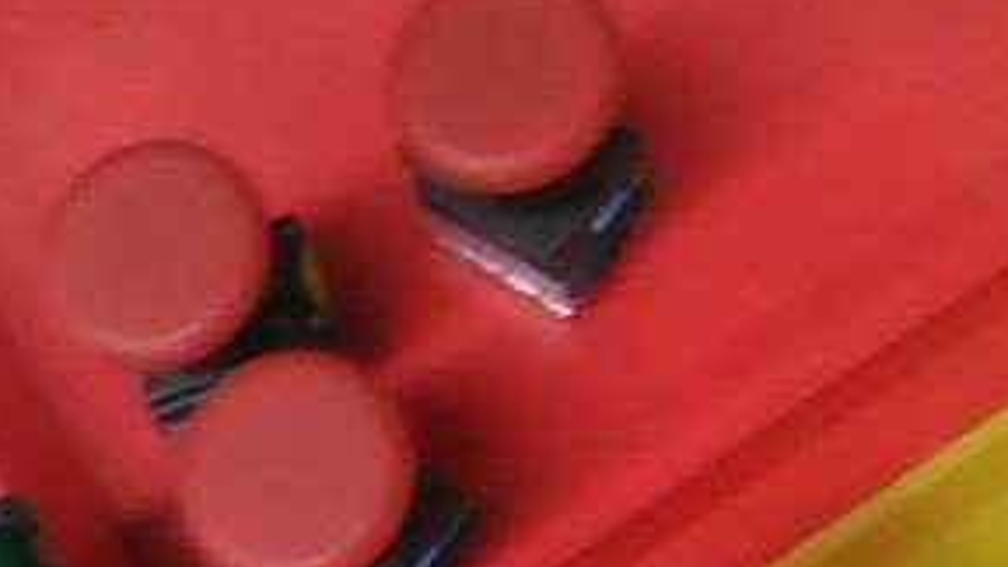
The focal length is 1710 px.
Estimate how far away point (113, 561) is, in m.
0.335
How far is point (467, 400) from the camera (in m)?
0.334
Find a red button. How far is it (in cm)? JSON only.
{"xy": [509, 57], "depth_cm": 26.7}
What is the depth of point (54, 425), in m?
0.344
